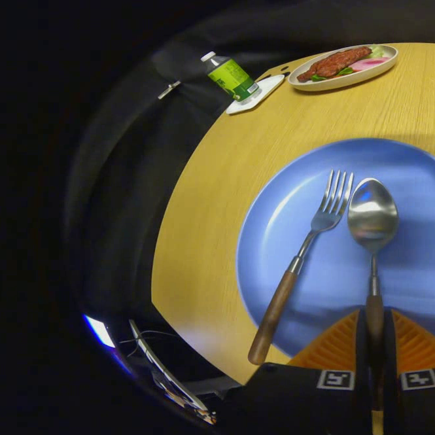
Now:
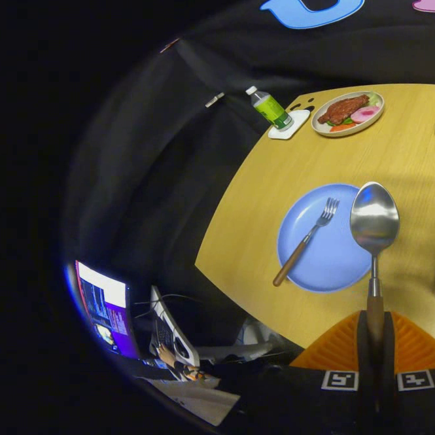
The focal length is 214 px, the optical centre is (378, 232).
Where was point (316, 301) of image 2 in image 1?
hidden
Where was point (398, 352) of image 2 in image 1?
on the gripper
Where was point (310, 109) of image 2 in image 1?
[284, 74]
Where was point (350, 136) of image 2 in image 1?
[353, 87]
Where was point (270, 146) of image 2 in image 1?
[230, 122]
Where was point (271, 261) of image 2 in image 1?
[242, 310]
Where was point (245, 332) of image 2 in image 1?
hidden
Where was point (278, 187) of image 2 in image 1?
[239, 172]
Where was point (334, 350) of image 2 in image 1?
on the gripper
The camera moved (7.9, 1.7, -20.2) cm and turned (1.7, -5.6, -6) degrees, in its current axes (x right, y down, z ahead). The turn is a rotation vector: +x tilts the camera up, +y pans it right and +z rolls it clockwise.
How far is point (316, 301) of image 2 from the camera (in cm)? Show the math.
In image 1: hidden, so can't triangulate
Depth ≈ 33.9 cm
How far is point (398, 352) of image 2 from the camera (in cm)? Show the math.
In image 1: it moves with the camera, so can't triangulate
Depth ≈ 9.0 cm
